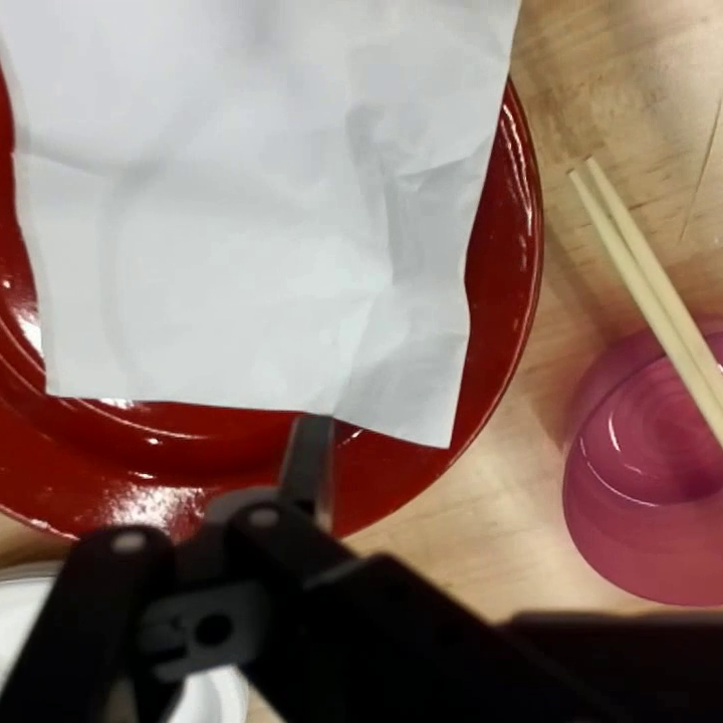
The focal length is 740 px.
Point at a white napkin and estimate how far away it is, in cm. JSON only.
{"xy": [254, 134], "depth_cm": 25.2}
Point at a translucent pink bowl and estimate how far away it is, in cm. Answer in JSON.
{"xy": [661, 535], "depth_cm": 31.3}
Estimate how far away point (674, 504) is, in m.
0.325
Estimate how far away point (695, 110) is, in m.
0.262
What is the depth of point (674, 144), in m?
0.266
